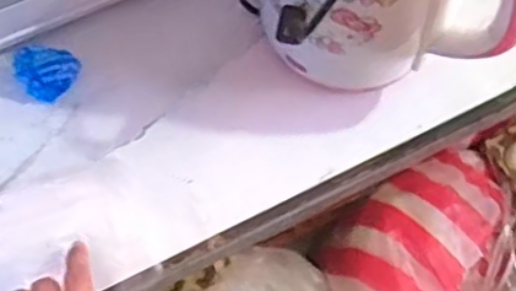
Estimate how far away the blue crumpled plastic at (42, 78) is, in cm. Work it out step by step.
Endpoints: (12, 67), (81, 67)
Actual span: about 5.8 cm
Span in pixels = 81 - 12 = 69 px
Focal length: about 730 px
Distance = focal length * actual span / span in pixels = 730 * 5.8 / 69 = 61.4 cm
